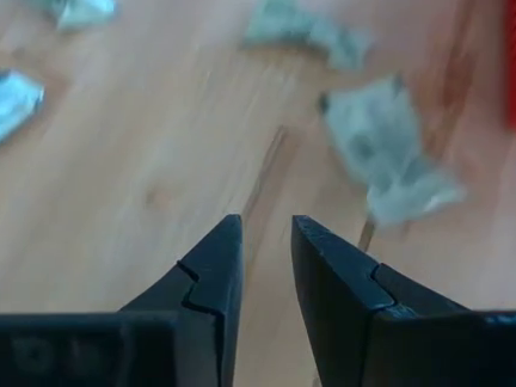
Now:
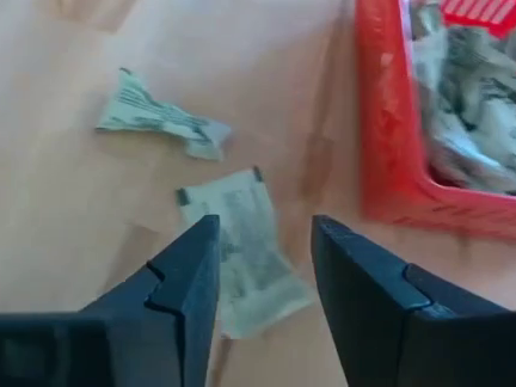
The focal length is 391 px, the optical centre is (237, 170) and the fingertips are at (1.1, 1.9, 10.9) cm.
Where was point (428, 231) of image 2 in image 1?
out of view
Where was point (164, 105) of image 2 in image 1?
[310, 16]
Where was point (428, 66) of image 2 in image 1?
out of view
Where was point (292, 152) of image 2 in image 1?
[432, 62]
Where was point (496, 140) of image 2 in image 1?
out of view
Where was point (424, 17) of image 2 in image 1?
out of view
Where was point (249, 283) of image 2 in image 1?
[394, 177]
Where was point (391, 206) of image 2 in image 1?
out of view
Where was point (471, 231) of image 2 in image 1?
out of view
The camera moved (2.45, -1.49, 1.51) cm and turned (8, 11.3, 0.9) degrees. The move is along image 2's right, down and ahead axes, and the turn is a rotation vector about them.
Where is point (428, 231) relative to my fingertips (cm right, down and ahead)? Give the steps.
Same point in image 1: out of view, so can't triangulate
Estimated depth ≈ 15.9 cm
Right of the camera = (x − centre x) × depth / focal length = (428 − 237) × 15.9 / 391 = 7.8 cm
Down from the camera = (y − centre y) × depth / focal length = (231 − 170) × 15.9 / 391 = 2.5 cm
From the fingertips = (right, down, depth) − fingertips = (7.8, 2.5, 15.9) − (1.1, 1.9, 10.9) = (6.7, 0.6, 5.0) cm
Is that point where the fingertips would close? no
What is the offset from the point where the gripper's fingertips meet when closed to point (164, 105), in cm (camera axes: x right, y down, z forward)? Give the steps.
Same point in image 1: (310, 16)
Lens distortion: small
With the camera's turn undone = (310, 16) rotated by (-8, -11.3, -0.9) degrees = (229, 78)
Parallax in x = 229 − 164 = 65 px
Pixels from centre = 229 − 237 = -8 px
Depth = (focal length × move right − pixels from centre × move ahead) / parallax = (391 × 2.45 − (-8) × 1.51) / 65 = (957.95 − (-12.08)) / 65 = 970.03 / 65 = 14.9 cm
Right of the camera = (x − centre x) × depth / focal length = (164 − 237) × 14.9 / 391 = -2.8 cm
Down from the camera = (y − centre y) × depth / focal length = (105 − 170) × 14.9 / 391 = -2.5 cm
From the fingertips = (right, down, depth) − fingertips = (-2.8, -2.5, 14.9) − (1.1, 1.9, 10.9) = (-3.9, -4.4, 4.0) cm
Is that point where the fingertips would close? no
